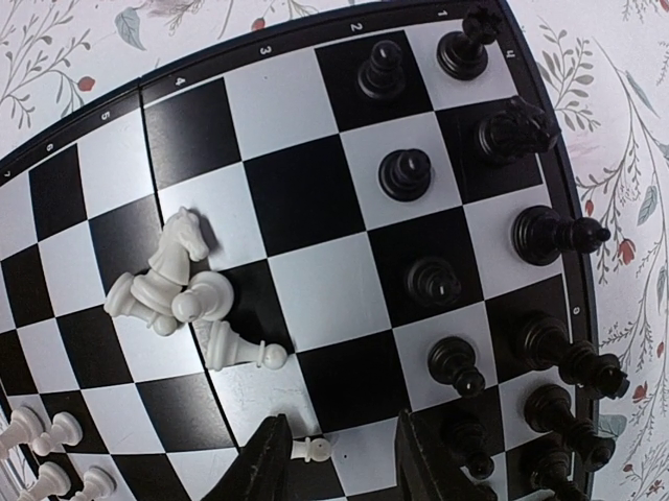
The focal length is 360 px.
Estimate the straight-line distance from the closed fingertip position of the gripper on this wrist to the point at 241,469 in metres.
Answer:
0.036

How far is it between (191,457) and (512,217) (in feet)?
0.474

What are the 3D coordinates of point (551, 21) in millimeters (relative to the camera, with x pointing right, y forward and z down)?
(97, 117, -102)

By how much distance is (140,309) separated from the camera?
0.330 ft

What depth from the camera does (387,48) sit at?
0.270 feet

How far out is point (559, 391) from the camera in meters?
0.102

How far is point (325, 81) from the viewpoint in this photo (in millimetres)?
105

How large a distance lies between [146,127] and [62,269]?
0.213ft

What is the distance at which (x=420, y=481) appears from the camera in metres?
0.068

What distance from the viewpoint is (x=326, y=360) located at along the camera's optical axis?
10.9 centimetres

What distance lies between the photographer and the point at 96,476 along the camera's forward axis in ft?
0.361

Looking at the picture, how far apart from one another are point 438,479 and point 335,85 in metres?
0.111

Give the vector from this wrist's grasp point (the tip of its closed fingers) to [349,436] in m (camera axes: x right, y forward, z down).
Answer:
(0.003, 0.017, 0.013)

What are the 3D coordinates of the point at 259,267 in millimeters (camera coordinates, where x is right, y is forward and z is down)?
(-24, 108, 6)

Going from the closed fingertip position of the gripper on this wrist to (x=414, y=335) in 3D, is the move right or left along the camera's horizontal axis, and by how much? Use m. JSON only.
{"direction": "right", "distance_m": 0.023}

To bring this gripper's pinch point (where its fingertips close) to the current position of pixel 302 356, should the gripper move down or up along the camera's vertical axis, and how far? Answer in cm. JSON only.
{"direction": "up", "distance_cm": 1.8}

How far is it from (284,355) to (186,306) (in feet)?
0.112

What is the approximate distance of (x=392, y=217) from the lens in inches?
4.20

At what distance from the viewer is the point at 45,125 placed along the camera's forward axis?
0.124 metres

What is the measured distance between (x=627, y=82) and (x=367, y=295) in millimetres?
160

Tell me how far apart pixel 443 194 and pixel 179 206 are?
0.277 ft

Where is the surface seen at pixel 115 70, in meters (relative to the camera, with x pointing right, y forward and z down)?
(-0.097, 0.122, -0.078)
